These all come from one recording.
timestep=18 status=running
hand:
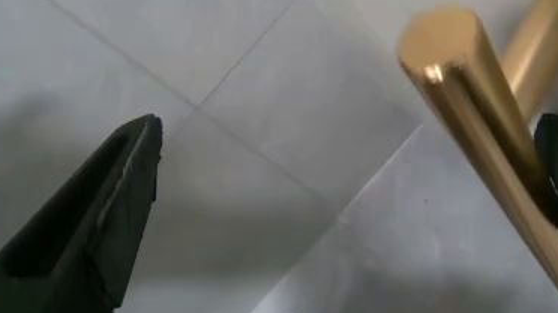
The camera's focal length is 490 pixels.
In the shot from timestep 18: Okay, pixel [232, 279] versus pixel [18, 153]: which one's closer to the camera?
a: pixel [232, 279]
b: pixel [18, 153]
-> b
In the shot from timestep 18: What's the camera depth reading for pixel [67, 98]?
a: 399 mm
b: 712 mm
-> b
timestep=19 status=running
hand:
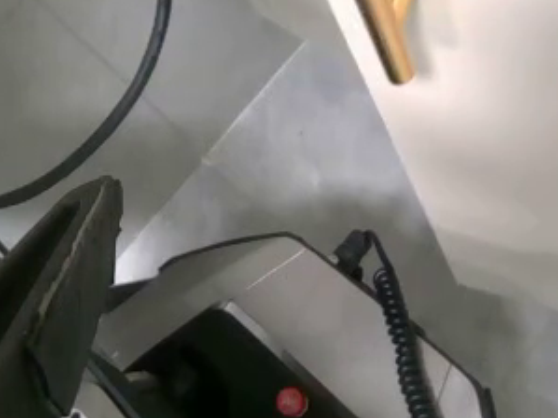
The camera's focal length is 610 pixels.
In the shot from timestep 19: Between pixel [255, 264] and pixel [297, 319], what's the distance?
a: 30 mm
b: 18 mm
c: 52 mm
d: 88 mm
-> d
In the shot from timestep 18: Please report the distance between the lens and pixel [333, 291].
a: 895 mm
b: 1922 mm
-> a
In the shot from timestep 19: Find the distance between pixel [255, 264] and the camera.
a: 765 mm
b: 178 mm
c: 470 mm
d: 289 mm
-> a
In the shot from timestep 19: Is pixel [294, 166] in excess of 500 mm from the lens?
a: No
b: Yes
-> b
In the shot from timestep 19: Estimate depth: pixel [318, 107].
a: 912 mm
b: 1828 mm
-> a
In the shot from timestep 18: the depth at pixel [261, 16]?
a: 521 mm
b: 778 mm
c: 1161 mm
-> b
